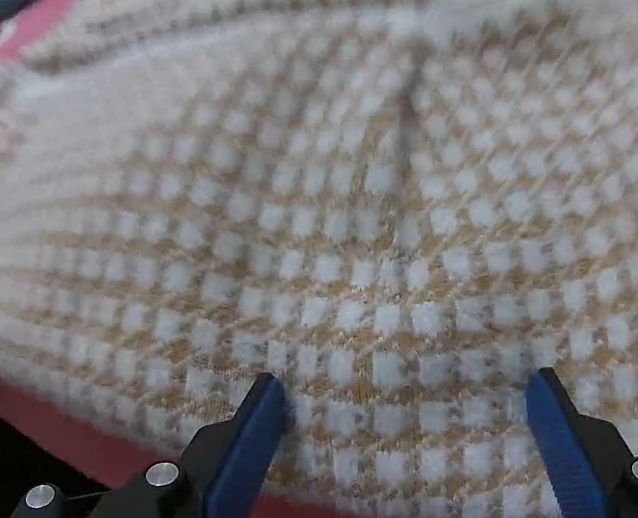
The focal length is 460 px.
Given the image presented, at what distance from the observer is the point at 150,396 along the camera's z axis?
10.8cm

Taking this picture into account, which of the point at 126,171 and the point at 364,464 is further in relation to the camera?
the point at 126,171

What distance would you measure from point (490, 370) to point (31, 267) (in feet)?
0.466

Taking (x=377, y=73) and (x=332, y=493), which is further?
(x=377, y=73)

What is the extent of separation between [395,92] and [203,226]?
0.240 ft

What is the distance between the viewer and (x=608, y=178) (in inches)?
4.20

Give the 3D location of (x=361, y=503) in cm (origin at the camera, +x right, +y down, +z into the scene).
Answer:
(0.8, 5.6, 9.4)

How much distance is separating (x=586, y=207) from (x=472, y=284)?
0.127 feet

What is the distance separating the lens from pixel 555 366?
9.3 cm

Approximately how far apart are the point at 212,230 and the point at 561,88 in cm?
11.9

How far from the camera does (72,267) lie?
0.127 metres

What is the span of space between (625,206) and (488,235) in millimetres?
39

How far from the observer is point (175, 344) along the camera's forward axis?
11.2 centimetres

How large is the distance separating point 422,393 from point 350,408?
17 mm

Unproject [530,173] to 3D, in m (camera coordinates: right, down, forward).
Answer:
(0.058, -0.024, 0.116)

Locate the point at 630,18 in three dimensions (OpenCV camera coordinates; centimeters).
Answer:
(12.0, -10.0, 13.4)

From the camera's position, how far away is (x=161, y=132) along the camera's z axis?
0.142 m

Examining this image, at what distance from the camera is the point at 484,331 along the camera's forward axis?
0.328ft

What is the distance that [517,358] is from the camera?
96 millimetres

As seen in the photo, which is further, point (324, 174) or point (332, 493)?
point (324, 174)

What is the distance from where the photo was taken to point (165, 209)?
0.127 meters
